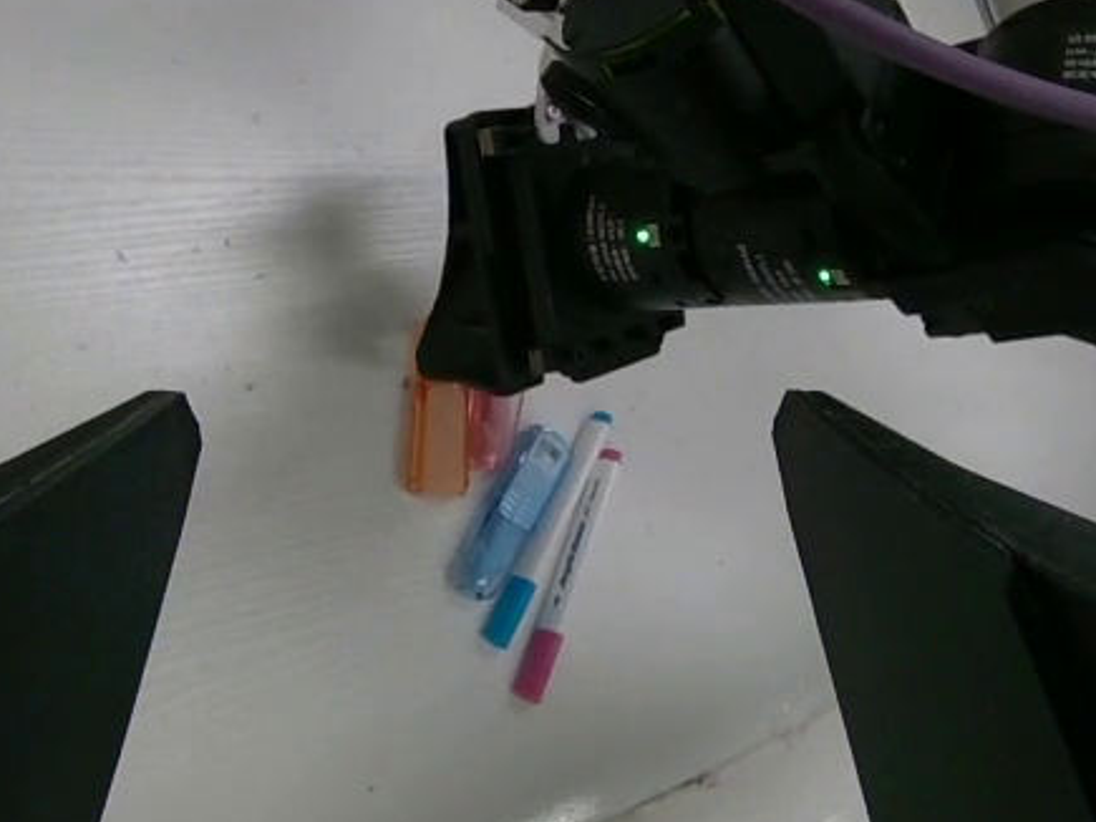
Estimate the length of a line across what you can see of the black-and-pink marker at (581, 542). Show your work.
Actual size ≈ 12.4 cm
Opposite edges: (525, 700), (615, 448)
Apparent size = √((615 - 525)² + (700 - 448)²) = 268 px
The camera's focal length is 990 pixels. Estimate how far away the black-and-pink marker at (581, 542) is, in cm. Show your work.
Depth = focal length · actual size / apparent size = 990 · 12.4 / 268 = 45.8 cm
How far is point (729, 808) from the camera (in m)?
0.464
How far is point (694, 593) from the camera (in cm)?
48.9
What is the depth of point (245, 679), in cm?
37.3
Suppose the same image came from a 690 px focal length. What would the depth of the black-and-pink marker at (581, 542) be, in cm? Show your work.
Depth = focal length · actual size / apparent size = 690 · 12.4 / 268 = 31.9 cm
